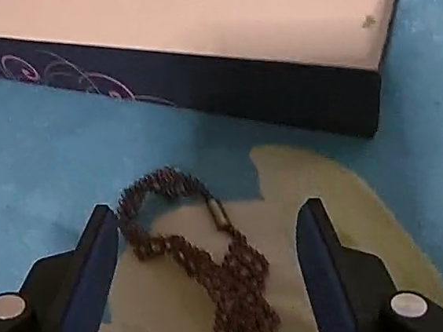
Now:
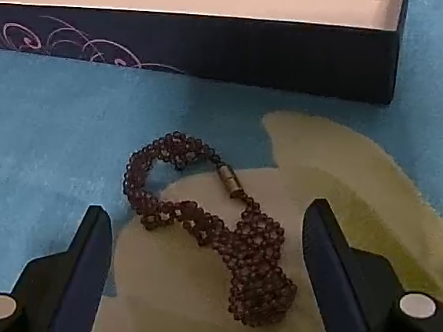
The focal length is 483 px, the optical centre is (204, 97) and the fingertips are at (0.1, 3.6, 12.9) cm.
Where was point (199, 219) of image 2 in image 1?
[187, 251]
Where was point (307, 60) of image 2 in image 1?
[292, 94]
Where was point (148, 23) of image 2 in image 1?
[140, 58]
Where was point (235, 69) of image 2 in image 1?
[225, 101]
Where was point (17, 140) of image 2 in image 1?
[17, 170]
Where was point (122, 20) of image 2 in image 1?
[115, 56]
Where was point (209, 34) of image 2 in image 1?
[200, 67]
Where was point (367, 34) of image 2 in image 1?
[349, 70]
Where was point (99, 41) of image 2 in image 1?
[94, 75]
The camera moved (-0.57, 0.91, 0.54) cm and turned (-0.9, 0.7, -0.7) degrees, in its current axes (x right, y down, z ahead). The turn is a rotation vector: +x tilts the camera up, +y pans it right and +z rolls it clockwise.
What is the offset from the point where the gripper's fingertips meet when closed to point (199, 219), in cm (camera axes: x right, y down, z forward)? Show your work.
Match in image 1: (187, 251)
Lens distortion: too large to triangulate
Depth: about 13.9 cm
Right of the camera = (x - centre x) * depth / focal length = (199 - 204) * 13.9 / 483 = -0.1 cm
Down from the camera = (y - centre y) * depth / focal length = (219 - 97) * 13.9 / 483 = 3.5 cm
From the fingertips = (right, down, depth) - fingertips = (-0.1, 3.5, 13.9) - (0.1, 3.6, 12.9) = (-0.2, -0.1, 1.0) cm
If I closed now, would that point be between the fingertips? maybe
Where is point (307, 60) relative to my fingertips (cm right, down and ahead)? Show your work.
Match in image 1: (292, 94)
Lens distortion: too large to triangulate
Depth: about 14.7 cm
Right of the camera = (x - centre x) * depth / focal length = (307 - 204) * 14.7 / 483 = 3.1 cm
Down from the camera = (y - centre y) * depth / focal length = (60 - 97) * 14.7 / 483 = -1.1 cm
From the fingertips = (right, down, depth) - fingertips = (3.1, -1.1, 14.7) - (0.1, 3.6, 12.9) = (3.0, -4.7, 1.8) cm
If I closed now, would that point be between the fingertips? no
